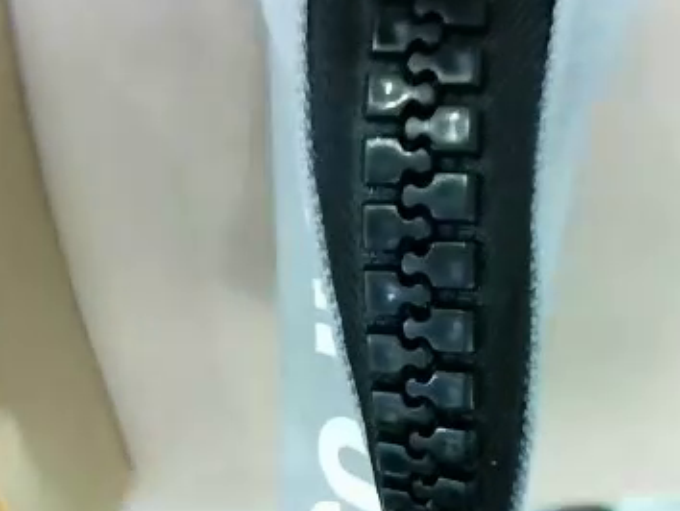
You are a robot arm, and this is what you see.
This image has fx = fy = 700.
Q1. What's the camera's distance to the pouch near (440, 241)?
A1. 8 centimetres

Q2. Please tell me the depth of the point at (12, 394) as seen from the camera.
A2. 19 centimetres

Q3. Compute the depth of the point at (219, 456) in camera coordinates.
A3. 29 centimetres

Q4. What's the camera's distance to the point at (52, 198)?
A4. 23 centimetres

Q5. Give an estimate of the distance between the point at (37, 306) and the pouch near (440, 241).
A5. 18 centimetres

